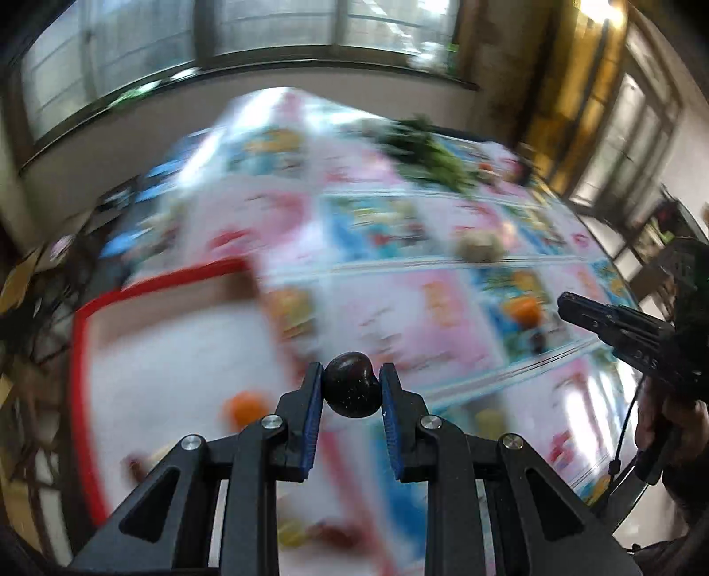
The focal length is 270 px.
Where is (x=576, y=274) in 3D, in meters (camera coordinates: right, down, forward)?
(0.369, -0.040, 0.335)

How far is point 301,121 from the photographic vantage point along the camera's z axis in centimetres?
40.7

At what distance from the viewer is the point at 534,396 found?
21.7cm

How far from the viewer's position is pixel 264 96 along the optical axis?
407mm

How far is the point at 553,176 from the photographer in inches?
46.87

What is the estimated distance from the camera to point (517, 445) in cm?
6.2

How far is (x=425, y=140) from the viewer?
41.8 centimetres

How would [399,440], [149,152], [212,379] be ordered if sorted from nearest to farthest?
[399,440]
[212,379]
[149,152]

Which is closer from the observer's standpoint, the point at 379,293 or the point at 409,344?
the point at 409,344

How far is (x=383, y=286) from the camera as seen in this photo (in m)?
0.28

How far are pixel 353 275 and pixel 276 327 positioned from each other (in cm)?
9.6

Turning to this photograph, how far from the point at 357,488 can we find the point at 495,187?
21.26 inches

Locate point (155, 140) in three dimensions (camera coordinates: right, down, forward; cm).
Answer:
(-95.4, -77.0, 89.8)

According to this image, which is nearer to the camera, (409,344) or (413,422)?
(413,422)

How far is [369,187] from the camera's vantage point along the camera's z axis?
38.3 centimetres

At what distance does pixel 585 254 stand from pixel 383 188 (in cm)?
40.4

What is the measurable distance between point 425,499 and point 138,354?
0.28 metres
